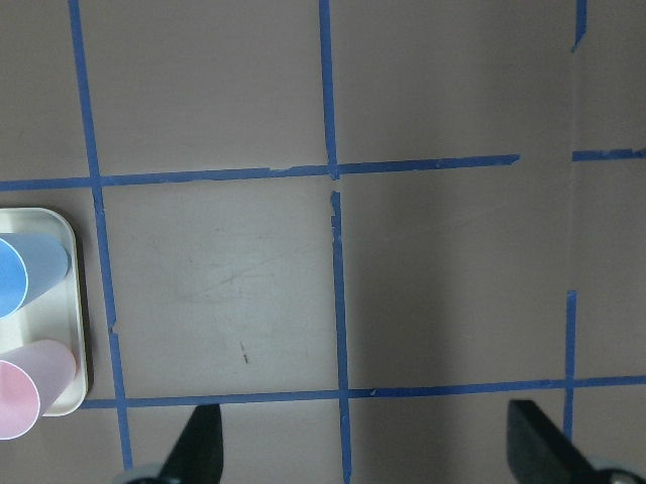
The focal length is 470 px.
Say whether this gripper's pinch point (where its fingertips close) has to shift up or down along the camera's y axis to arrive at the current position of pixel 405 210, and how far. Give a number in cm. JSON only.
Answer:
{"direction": "up", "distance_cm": 9.0}

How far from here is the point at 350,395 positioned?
50.0 cm

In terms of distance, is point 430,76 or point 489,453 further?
point 489,453

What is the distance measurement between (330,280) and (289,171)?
0.389 feet

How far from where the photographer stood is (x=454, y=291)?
18.97 inches

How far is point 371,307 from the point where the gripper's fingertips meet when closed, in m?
0.327

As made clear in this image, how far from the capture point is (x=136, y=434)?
50.9cm

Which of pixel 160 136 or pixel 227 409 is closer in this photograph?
pixel 160 136

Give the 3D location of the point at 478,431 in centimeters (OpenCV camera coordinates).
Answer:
(16.4, 20.6, 50.5)

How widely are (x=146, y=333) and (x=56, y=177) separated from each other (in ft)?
0.598

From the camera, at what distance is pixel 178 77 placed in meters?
0.452

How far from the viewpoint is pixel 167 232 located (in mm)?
475

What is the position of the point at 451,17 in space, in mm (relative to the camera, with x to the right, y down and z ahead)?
(118, -212, 441)

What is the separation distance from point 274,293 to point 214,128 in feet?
0.579

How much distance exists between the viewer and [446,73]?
1.474 ft

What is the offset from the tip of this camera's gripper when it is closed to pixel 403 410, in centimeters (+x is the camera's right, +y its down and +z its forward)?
(7.0, 12.4, 34.2)

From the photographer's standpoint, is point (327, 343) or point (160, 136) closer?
point (160, 136)

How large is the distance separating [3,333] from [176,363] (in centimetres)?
18.3

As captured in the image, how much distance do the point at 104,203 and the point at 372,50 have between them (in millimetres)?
306

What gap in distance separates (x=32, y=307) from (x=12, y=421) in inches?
4.65

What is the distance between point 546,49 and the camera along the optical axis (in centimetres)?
44.5

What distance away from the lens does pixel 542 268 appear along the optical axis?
1.566 feet

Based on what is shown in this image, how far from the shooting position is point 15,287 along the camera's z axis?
404mm

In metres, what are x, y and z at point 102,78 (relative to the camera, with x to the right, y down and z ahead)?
(-0.218, -0.159, 0.452)

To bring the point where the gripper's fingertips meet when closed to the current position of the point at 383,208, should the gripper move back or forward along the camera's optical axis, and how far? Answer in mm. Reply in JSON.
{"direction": "forward", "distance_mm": 309}
